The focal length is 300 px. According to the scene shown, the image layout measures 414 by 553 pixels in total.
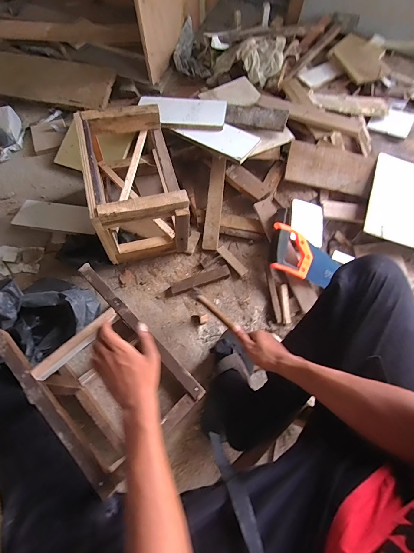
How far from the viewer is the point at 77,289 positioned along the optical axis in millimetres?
758

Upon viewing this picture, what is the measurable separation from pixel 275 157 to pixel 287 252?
32.4cm

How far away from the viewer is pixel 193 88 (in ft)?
3.68

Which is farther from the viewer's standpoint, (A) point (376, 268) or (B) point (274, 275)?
(B) point (274, 275)

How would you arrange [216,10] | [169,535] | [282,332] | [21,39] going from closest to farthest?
[169,535], [282,332], [21,39], [216,10]

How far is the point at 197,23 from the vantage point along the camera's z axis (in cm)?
120.8

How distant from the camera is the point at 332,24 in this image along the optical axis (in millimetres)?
1160

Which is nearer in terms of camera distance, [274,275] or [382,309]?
[382,309]

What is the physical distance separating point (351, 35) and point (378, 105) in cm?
34.3

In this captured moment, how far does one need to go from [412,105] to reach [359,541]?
4.506 feet

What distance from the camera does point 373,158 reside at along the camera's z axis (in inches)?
37.18

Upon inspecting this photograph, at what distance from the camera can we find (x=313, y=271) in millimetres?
830

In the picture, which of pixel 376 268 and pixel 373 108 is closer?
pixel 376 268

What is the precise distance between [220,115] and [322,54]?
578mm

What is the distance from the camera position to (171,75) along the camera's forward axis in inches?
44.20

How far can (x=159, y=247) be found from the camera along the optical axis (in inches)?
31.94

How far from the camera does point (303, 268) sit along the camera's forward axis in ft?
2.65

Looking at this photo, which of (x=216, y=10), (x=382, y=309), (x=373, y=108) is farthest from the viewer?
(x=216, y=10)

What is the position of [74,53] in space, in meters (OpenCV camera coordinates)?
(-0.518, -0.873, 1.164)

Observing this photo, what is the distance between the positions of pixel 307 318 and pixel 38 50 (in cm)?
140.1

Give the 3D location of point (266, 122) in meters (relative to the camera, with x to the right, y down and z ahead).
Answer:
(0.188, -0.484, 0.937)

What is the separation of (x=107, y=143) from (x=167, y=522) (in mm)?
1031

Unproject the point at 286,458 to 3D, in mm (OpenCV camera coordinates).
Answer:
(123, 281, 461)
